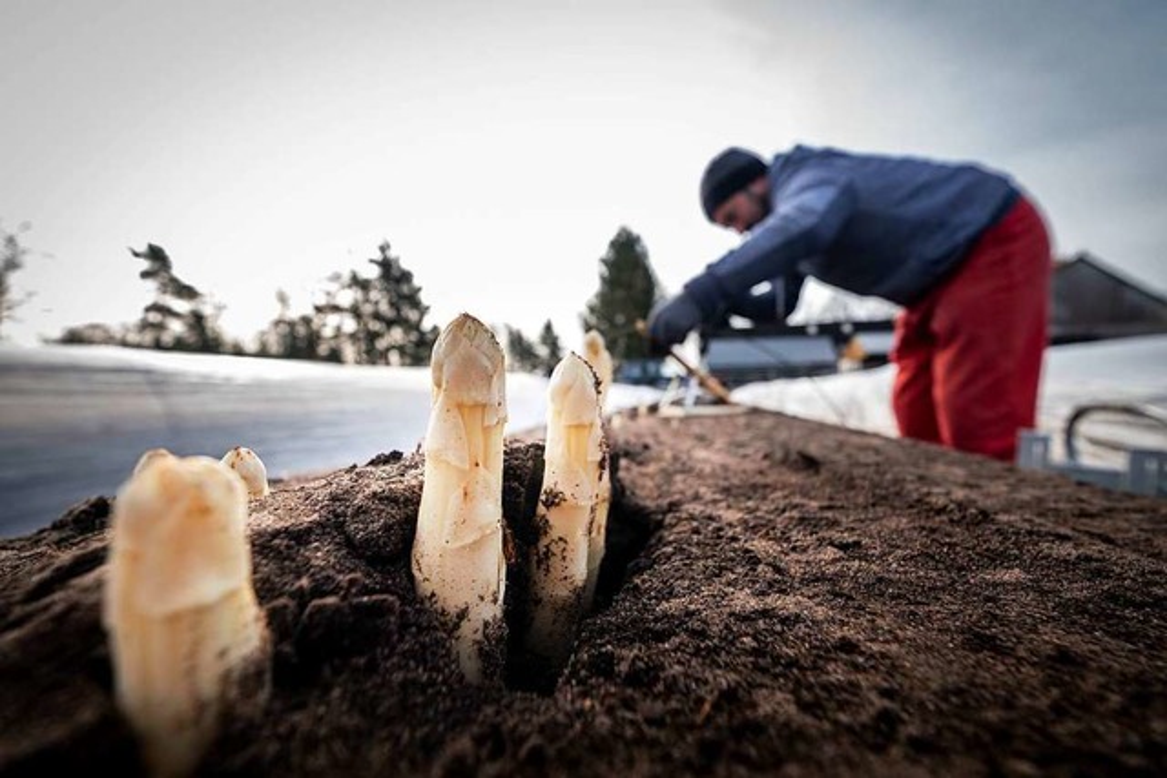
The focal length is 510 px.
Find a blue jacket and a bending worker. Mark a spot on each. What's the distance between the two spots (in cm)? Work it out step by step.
Blue jacket: pixel (856, 226), depth ≈ 138.4 cm
Bending worker: pixel (901, 263), depth ≈ 139.0 cm
Offset across the image ≈ 16.1 cm
Depth offset = 139.0 - 138.4 = 0.6 cm
Distance = sqrt(offset across the image^2 + depth offset^2) = sqrt(16.1^2 + 0.6^2) = 16.1 cm
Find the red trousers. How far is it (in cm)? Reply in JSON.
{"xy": [978, 343], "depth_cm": 129.6}
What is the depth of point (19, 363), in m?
0.72
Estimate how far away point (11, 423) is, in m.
0.70
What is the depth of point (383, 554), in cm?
47.0
